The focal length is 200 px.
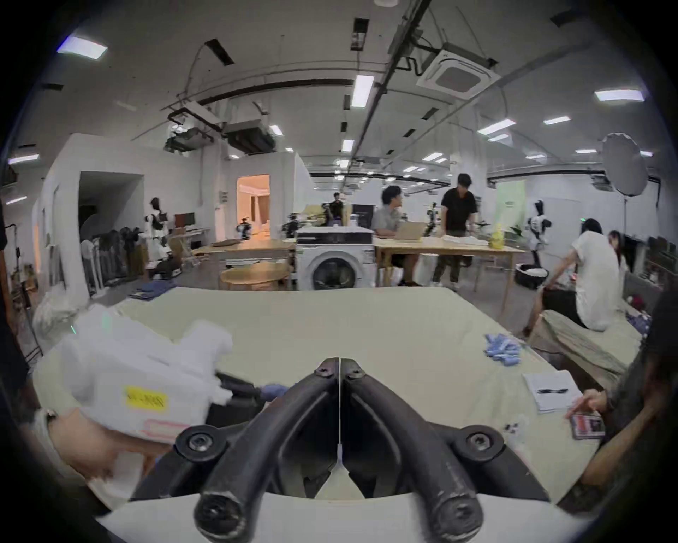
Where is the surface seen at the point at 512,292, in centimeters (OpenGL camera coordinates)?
(269.6, -32.7, -235.4)

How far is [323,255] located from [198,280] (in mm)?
2757

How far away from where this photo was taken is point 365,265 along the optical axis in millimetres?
1524

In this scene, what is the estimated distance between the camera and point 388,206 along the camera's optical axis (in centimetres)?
210.1

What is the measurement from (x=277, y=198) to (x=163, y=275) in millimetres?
4100

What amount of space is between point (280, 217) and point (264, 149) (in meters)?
2.263

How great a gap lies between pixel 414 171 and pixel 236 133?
254.89 inches

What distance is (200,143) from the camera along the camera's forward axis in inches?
160.85

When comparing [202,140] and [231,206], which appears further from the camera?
[231,206]

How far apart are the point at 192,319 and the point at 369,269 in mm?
1220

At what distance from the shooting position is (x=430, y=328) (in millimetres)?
677

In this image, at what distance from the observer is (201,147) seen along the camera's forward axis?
14.385 feet

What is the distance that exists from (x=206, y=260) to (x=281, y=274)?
154.28 inches

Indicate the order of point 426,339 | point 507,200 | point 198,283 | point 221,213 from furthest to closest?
point 221,213 → point 507,200 → point 198,283 → point 426,339

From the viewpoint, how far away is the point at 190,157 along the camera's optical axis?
431.4 cm

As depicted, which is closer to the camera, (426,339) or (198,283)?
(426,339)

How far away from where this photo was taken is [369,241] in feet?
4.842

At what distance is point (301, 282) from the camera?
60.67 inches

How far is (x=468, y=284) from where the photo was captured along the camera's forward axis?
9.201 feet

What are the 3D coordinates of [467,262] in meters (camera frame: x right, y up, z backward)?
(2.650, 0.186, -3.606)

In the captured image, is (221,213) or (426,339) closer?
(426,339)

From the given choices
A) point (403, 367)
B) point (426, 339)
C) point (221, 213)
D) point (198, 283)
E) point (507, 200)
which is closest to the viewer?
point (403, 367)

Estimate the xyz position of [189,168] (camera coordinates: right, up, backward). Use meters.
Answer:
(-4.453, 3.080, -4.350)
